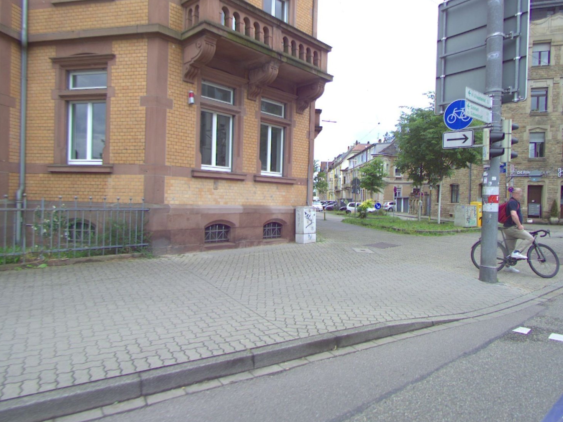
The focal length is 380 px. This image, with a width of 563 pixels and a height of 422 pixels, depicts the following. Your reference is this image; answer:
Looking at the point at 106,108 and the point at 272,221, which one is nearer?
the point at 106,108

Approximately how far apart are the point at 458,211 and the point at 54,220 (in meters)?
16.6

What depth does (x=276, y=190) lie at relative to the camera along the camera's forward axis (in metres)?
10.9

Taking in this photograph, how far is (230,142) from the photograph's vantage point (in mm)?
9874

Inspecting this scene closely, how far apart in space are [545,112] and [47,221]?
35.2 m

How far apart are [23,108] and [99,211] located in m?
3.08

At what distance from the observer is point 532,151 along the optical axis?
3082 cm

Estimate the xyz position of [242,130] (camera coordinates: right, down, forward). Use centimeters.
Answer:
(-104, -203, 984)

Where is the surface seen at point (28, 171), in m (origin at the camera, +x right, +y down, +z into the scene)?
(-5.92, -0.89, 8.76)

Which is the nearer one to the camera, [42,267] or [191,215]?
[42,267]

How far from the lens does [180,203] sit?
28.3ft

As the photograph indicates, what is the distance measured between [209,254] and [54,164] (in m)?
4.08

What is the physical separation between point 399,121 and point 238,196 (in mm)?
14076

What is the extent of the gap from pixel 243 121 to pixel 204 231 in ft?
9.71

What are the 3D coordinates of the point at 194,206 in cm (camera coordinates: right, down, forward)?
(-204, -10, 882)

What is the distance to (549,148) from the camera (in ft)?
99.8

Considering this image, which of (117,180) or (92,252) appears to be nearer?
(92,252)

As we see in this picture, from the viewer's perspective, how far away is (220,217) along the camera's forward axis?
935cm

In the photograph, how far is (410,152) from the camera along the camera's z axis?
2226 centimetres

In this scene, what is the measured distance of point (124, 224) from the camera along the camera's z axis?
7888 millimetres

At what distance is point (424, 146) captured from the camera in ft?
64.4

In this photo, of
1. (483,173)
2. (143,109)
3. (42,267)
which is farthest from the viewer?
(483,173)

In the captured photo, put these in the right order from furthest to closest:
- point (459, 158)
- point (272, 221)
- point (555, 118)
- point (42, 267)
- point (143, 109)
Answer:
point (555, 118) > point (459, 158) > point (272, 221) > point (143, 109) > point (42, 267)
